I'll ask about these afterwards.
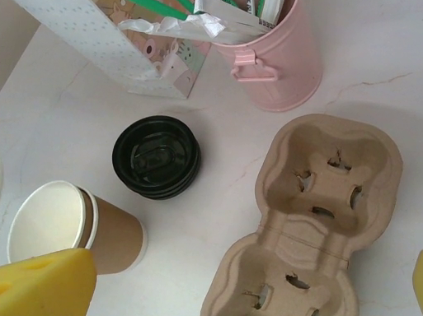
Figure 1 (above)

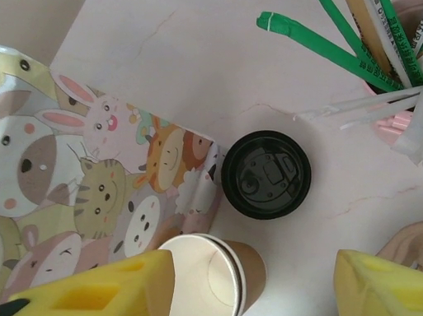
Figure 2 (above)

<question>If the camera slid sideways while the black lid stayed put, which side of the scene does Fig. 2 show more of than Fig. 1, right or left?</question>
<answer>Left.</answer>
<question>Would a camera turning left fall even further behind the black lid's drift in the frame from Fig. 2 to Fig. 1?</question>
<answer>No.</answer>
